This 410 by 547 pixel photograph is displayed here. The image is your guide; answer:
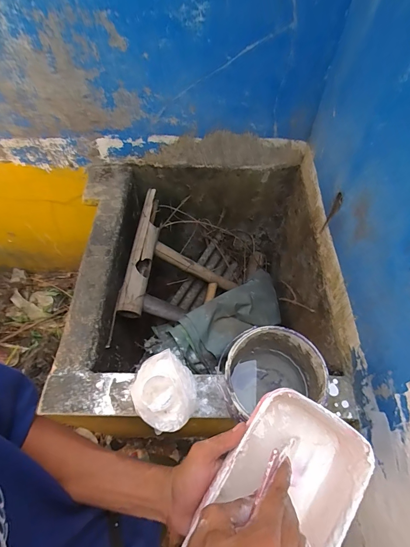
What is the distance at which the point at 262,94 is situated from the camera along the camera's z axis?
952 mm

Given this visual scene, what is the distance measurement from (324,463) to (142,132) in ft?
3.45

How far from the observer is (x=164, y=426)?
0.67 meters

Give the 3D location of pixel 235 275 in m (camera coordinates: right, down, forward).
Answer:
(0.159, 0.013, 1.647)

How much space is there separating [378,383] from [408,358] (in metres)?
0.12

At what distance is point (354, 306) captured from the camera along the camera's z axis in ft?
2.43

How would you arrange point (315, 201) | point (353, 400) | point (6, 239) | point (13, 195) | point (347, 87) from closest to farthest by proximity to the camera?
point (353, 400) < point (347, 87) < point (315, 201) < point (13, 195) < point (6, 239)

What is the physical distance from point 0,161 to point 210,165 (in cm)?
78.6

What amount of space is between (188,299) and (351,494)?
1136 millimetres

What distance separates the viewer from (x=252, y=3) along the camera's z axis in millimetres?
782

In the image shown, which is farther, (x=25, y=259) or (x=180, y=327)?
(x=25, y=259)

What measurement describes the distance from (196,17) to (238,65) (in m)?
0.16

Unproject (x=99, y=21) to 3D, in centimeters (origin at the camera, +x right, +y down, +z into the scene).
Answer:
(-27.4, -65.3, 81.4)

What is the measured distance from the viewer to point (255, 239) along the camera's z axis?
5.132ft

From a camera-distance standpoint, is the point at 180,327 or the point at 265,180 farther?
the point at 265,180

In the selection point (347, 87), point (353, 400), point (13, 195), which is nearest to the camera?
point (353, 400)

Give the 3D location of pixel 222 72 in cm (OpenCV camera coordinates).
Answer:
(4.9, -57.3, 89.8)

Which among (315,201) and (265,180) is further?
(265,180)

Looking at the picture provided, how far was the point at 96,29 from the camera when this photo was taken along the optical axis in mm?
836

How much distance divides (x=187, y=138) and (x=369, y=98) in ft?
1.90

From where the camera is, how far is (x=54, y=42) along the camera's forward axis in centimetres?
83.9

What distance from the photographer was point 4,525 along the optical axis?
0.26m

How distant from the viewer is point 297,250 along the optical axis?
1.22m
